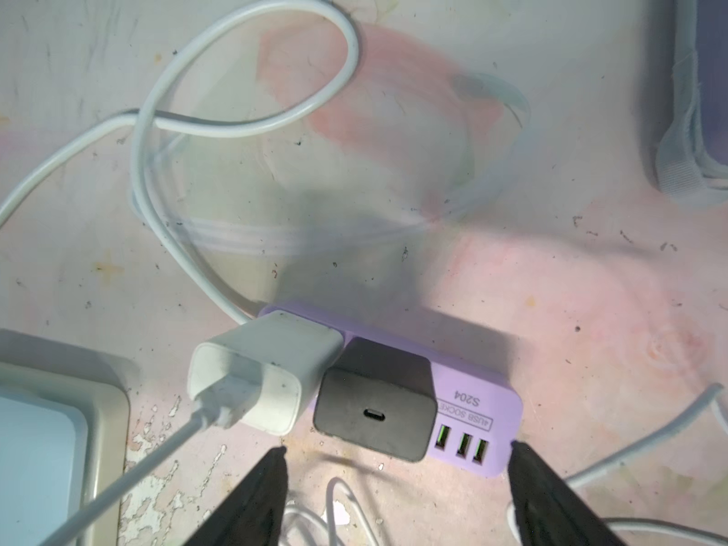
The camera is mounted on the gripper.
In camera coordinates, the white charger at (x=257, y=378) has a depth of 12.3 centimeters.
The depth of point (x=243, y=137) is 22.3 centimeters.
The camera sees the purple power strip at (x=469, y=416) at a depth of 16.4 centimeters.
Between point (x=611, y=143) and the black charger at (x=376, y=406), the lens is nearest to the black charger at (x=376, y=406).
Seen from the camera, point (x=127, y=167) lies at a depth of 23.9 centimeters.
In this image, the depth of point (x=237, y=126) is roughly 22.2 centimeters.
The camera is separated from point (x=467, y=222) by 19.3 centimeters.
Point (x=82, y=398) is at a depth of 22.3 centimeters.
